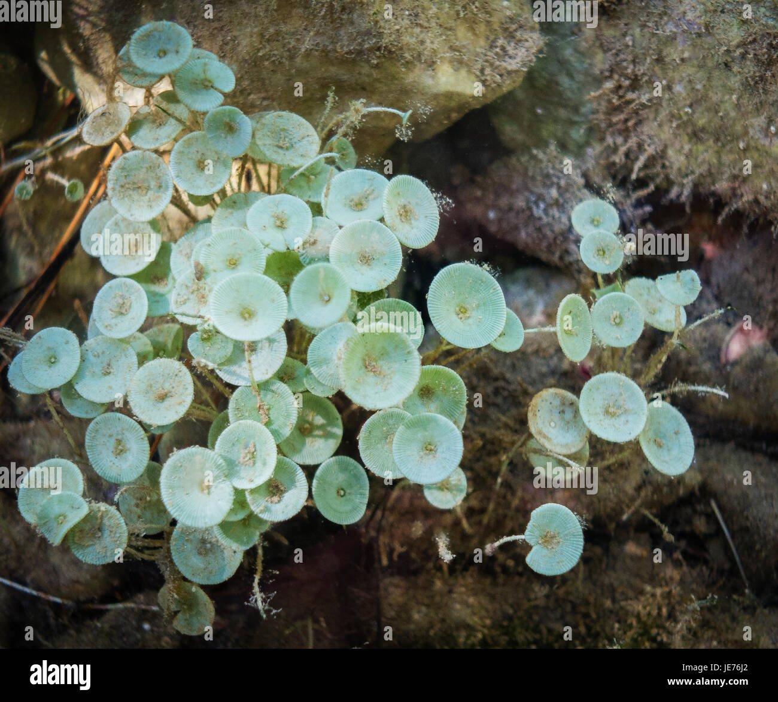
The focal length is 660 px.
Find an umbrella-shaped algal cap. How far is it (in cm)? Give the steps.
Pixel: (466, 305)
Opposite edges: (446, 266), (486, 344)
Size in pixels = sqrt((486 - 446)^2 + (344 - 266)^2) = 88 px
Physical size ≈ 1.1 cm
Distance = focal length * physical size / size in pixels = 660 * 1.1 / 88 = 8.3 cm
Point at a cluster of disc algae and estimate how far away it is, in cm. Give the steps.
Pixel: (246, 329)
Opposite edges: (199, 632), (269, 115)
Size in pixels = sqrt((269 - 199)^2 + (632 - 115)^2) = 522 px
Physical size ≈ 6.6 cm
Distance = focal length * physical size / size in pixels = 660 * 6.6 / 522 = 8.3 cm
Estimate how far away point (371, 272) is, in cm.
8.1
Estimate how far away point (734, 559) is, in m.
0.097
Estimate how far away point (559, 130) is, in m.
0.103
